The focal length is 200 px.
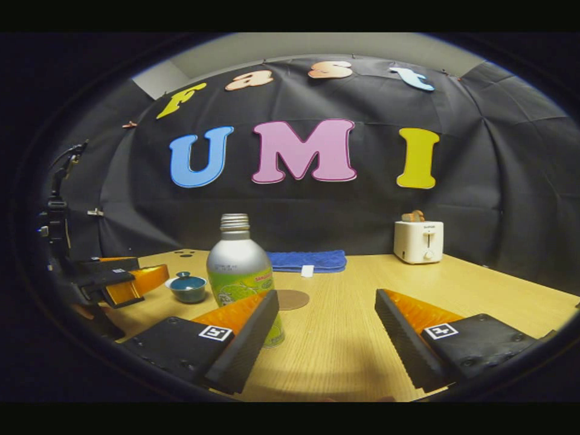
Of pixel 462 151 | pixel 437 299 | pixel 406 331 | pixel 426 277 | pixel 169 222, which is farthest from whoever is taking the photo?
pixel 169 222

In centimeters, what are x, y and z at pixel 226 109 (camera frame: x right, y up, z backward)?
(-28.5, 50.1, -64.6)

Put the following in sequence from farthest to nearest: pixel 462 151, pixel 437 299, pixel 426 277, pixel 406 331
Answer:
pixel 462 151 → pixel 426 277 → pixel 437 299 → pixel 406 331

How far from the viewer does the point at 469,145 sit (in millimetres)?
466

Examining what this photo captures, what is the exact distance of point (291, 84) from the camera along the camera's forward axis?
2.040ft

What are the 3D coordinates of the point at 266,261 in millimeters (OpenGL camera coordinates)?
(-25, -49, -184)

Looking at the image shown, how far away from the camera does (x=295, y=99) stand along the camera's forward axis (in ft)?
2.063

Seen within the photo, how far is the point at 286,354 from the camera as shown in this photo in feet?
0.586

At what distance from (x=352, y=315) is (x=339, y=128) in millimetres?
655

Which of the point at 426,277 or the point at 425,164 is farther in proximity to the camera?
the point at 425,164

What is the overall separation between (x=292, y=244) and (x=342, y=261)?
0.213m

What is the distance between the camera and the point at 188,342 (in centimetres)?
6.2

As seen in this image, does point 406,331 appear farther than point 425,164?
No

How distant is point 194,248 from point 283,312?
632 millimetres

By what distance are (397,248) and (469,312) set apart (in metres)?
0.442

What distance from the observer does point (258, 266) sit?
6.89 inches

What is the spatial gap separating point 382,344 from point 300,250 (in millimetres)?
543

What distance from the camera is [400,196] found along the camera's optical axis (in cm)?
59.7

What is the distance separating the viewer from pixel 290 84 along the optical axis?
62.2 cm

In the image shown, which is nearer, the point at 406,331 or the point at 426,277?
the point at 406,331

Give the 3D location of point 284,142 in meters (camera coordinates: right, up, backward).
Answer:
(-0.030, 0.306, -0.650)

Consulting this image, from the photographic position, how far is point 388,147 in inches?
22.76

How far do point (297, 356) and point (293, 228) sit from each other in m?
0.543
